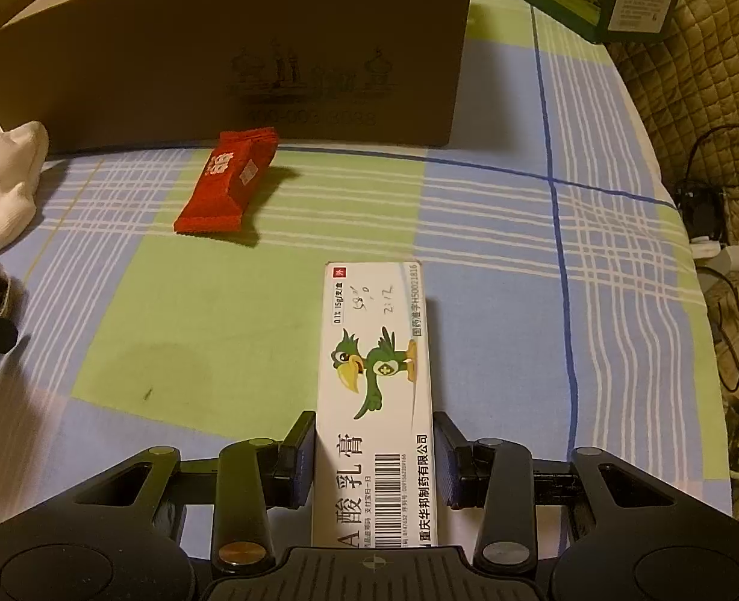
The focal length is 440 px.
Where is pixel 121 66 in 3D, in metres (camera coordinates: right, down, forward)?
(-0.146, -0.139, 0.211)

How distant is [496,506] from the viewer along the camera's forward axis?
0.229 ft

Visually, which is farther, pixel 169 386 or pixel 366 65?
pixel 366 65

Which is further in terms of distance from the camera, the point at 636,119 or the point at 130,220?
the point at 636,119

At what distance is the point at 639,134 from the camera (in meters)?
0.27

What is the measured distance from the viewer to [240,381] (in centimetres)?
18.2

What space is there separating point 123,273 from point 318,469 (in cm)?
16.2

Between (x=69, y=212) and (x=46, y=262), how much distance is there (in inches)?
1.60

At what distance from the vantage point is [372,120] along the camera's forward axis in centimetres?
24.5

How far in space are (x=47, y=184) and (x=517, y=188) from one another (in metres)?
0.32

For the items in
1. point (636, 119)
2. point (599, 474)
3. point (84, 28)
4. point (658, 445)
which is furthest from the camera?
point (636, 119)

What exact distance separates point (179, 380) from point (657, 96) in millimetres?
674

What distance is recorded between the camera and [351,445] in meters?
0.13

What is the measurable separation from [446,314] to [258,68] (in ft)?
0.54

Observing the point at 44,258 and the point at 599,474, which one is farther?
the point at 44,258

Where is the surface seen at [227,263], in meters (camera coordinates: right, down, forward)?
(-0.070, -0.018, 0.216)

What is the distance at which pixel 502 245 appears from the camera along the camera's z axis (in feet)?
0.72

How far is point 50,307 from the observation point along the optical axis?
0.668 feet

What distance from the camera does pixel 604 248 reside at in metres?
0.22

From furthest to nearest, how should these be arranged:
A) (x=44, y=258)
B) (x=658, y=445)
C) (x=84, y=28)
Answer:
(x=44, y=258)
(x=84, y=28)
(x=658, y=445)

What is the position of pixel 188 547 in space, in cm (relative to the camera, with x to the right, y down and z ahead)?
(-6.4, 8.7, 13.3)

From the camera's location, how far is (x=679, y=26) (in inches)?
15.83

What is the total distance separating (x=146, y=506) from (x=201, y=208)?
18.2cm
